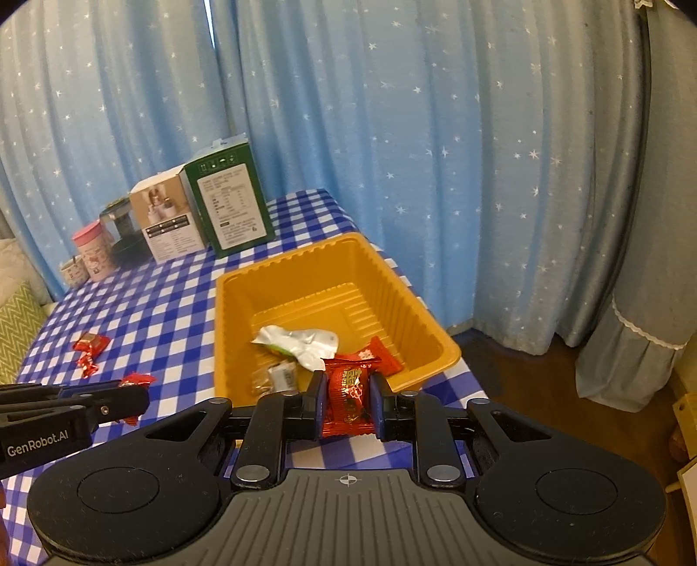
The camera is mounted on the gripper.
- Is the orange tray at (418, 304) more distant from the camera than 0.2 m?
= Yes
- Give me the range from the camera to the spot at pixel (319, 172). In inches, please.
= 34.0
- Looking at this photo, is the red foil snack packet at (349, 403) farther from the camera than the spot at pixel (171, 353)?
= No
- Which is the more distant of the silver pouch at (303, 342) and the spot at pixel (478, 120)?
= spot at pixel (478, 120)
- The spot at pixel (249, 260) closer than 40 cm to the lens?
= No
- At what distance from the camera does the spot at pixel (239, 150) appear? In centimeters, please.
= 50.7
